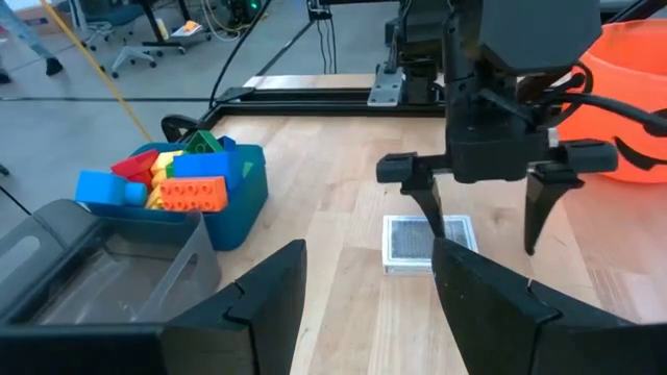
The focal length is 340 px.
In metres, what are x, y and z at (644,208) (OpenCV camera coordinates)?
(0.329, 0.019, 0.356)

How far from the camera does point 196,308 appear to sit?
0.207ft

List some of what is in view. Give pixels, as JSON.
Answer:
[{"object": "card pack", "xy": [427, 243]}]

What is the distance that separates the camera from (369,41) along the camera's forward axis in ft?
10.574

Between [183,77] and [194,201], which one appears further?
[183,77]

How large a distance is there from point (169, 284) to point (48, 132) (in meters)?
3.283

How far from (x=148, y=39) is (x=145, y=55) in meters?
0.702

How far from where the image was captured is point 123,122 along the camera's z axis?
2668mm

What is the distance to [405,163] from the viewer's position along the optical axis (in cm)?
30.7

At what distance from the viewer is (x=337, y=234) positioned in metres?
0.382

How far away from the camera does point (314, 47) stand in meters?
3.341

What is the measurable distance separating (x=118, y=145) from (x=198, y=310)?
2781 millimetres

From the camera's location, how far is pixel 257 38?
12.606 ft

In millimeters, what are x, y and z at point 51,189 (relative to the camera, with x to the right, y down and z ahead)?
(-1747, -11, 2048)

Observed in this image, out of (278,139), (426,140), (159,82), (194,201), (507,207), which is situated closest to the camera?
(194,201)

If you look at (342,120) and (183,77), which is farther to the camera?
(183,77)

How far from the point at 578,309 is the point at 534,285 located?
0.034 feet

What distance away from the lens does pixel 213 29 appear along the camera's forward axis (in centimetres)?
408.8
